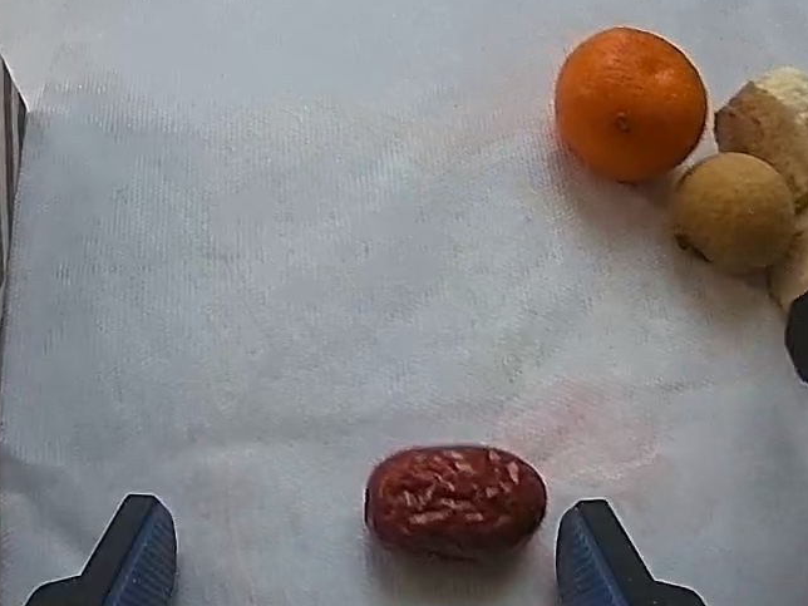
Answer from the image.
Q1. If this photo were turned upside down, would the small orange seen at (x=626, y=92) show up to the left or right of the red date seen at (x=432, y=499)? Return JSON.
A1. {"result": "left"}

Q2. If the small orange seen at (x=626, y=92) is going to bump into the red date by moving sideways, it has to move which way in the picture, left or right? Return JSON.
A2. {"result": "left"}

